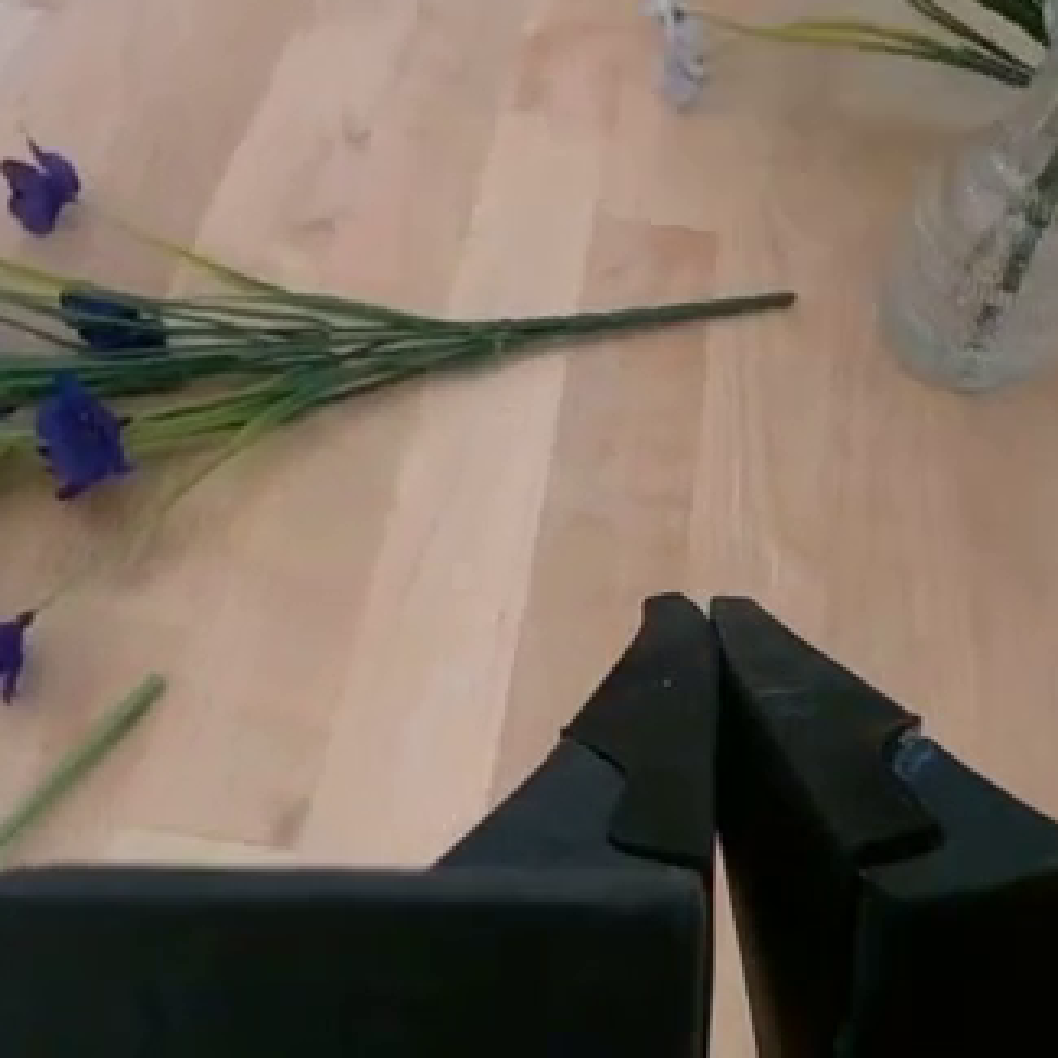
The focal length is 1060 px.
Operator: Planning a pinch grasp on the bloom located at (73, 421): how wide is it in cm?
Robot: 2.3 centimetres
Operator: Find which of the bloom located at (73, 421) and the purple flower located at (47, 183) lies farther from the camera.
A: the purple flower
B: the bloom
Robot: A
